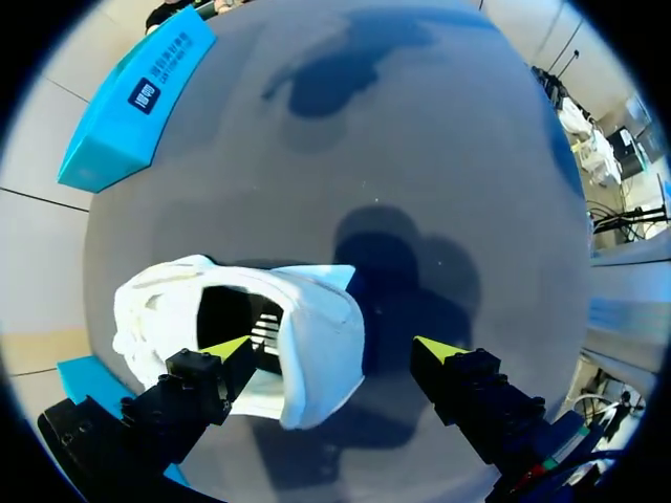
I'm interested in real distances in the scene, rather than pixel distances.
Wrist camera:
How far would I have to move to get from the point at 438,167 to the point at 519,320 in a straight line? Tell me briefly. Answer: Just about 0.170 m.
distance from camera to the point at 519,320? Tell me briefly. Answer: Its depth is about 0.154 m.
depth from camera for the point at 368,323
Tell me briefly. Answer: Around 0.178 m.
